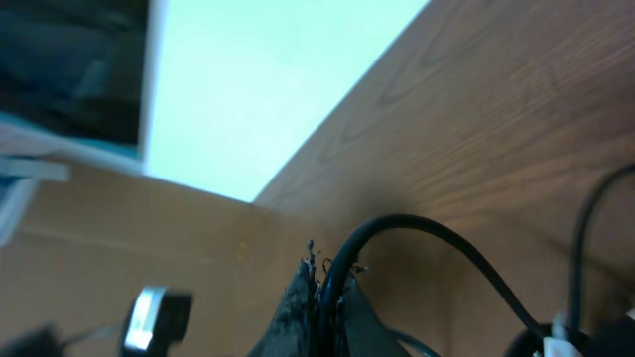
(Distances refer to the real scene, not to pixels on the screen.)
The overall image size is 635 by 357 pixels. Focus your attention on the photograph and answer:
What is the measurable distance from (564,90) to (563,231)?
0.11 meters

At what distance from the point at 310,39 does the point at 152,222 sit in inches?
28.54

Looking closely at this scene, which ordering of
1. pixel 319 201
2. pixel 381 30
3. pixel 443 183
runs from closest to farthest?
pixel 443 183 < pixel 381 30 < pixel 319 201

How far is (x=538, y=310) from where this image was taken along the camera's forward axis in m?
0.22

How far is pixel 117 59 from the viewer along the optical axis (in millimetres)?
724

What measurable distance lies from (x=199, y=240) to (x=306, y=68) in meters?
0.66

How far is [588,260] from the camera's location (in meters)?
0.20

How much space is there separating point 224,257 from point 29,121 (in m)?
0.67

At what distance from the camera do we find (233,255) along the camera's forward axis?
1018 mm

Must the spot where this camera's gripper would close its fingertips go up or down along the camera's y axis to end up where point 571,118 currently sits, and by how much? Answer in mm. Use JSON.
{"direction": "up", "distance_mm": 79}

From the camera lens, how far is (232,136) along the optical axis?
78.5 cm

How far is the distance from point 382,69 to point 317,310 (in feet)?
1.67

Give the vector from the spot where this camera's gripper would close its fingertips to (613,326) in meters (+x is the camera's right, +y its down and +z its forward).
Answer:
(0.173, 0.052, 0.090)

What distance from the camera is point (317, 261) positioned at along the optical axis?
1.746 feet

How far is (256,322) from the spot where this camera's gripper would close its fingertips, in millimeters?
679

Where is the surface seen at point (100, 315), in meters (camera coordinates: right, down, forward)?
(-0.534, 0.347, 0.796)

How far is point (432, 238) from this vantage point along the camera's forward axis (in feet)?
1.07

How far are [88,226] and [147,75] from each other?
48.6 centimetres

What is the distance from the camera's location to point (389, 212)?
401 mm

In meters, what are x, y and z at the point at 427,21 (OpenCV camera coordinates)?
(0.158, -0.219, 0.450)

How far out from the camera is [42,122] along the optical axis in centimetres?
90.2

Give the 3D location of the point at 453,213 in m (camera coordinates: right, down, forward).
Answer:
(0.135, 0.035, 0.311)

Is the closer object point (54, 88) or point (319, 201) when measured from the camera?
point (319, 201)

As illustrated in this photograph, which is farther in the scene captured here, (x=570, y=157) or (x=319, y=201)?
(x=319, y=201)

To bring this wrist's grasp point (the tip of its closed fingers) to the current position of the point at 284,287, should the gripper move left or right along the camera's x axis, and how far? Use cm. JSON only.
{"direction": "left", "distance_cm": 5.9}

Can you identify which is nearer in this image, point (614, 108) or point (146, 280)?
point (614, 108)

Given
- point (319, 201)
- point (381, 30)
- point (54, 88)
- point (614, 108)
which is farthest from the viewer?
point (54, 88)
